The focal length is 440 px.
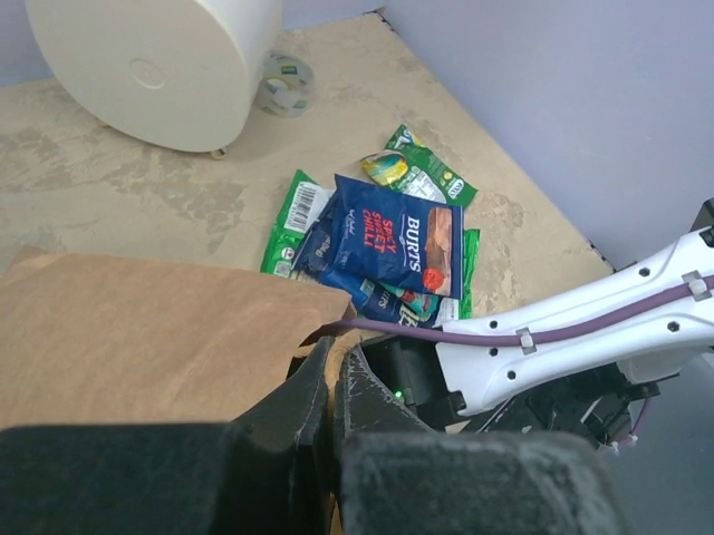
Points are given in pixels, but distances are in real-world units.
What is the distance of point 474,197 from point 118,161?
21.24 inches

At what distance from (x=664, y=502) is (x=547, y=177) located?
55.8 centimetres

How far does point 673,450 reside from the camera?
2.087 ft

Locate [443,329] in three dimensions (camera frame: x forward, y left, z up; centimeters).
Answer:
(30.0, -5.6, -4.0)

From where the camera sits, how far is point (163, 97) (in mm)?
497

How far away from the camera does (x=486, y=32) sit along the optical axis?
2.593 feet

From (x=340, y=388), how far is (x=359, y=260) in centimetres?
42.0

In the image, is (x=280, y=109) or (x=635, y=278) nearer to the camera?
(x=635, y=278)

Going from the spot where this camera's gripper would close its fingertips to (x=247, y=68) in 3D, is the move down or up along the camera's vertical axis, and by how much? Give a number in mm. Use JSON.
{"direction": "up", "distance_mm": 240}

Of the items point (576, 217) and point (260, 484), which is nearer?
point (260, 484)

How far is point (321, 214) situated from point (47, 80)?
16.39 inches

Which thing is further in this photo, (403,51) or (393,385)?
(403,51)

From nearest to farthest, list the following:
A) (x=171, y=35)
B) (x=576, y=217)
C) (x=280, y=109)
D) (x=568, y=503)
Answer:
(x=568, y=503) → (x=171, y=35) → (x=280, y=109) → (x=576, y=217)

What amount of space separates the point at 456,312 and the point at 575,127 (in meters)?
0.416

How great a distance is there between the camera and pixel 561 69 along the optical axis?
72.4 centimetres

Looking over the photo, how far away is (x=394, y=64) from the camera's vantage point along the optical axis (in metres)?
0.842

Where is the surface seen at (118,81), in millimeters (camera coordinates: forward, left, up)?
(486, 276, 215)

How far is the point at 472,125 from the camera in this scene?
0.832 m

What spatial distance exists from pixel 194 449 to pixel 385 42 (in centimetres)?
95.8

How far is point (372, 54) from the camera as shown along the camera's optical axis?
2.738 ft

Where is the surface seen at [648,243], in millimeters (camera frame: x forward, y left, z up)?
(749, -499, 48)

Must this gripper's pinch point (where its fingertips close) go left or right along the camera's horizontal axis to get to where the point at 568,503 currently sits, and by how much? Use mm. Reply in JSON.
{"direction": "right", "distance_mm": 22}

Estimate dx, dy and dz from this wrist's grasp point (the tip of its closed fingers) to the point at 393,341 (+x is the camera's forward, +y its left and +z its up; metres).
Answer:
(0.162, -0.030, -0.025)

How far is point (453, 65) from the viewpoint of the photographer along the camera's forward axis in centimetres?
87.1

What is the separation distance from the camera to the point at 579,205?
2.659 feet

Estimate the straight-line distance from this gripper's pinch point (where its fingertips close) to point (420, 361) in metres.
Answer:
0.169

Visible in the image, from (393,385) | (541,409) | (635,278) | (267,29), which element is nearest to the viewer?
(635,278)
